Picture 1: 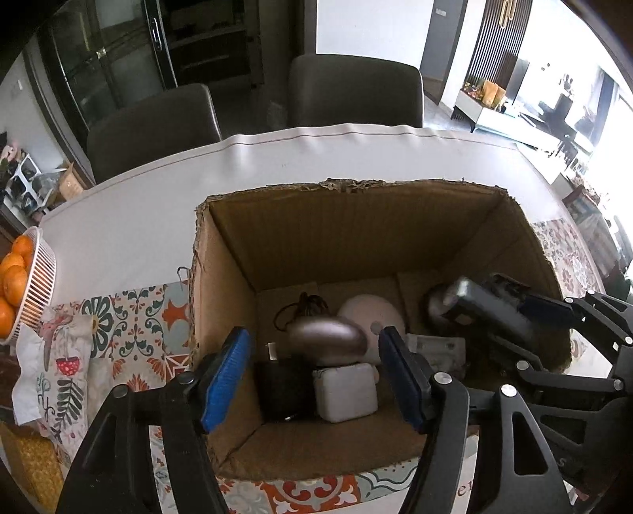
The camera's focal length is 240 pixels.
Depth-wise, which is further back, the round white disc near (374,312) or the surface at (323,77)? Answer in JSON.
{"value": "surface at (323,77)"}

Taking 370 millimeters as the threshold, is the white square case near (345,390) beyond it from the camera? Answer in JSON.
{"value": false}

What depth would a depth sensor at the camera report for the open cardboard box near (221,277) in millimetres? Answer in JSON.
{"value_mm": 149}

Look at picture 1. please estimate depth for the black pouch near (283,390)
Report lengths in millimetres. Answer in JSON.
{"value_mm": 180}

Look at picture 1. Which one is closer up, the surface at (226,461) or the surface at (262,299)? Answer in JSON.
{"value": "surface at (226,461)"}

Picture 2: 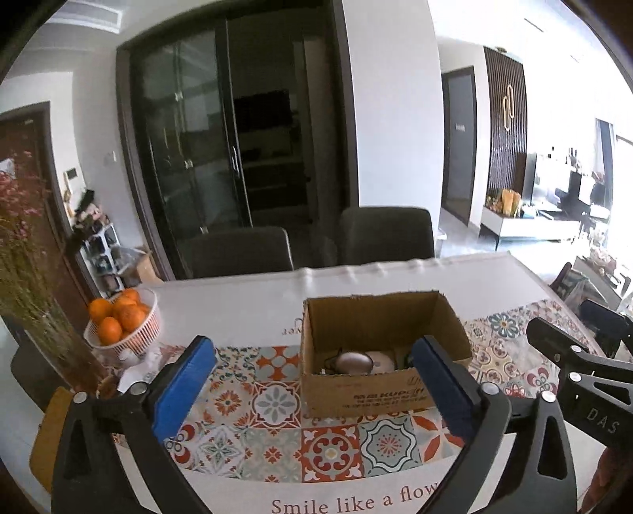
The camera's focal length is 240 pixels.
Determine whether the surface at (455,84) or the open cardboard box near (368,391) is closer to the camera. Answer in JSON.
{"value": "open cardboard box near (368,391)"}

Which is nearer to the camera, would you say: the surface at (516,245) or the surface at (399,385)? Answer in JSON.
{"value": "surface at (399,385)"}

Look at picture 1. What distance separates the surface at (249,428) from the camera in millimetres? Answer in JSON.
{"value_mm": 137}

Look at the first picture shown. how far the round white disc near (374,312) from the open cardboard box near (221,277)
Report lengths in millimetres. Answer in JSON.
{"value_mm": 136}

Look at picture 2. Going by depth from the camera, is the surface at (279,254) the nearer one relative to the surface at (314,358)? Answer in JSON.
{"value": false}

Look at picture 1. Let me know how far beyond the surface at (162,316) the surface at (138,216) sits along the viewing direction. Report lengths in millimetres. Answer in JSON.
{"value_mm": 74}

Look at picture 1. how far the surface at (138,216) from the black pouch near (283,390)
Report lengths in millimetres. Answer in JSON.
{"value_mm": 362}

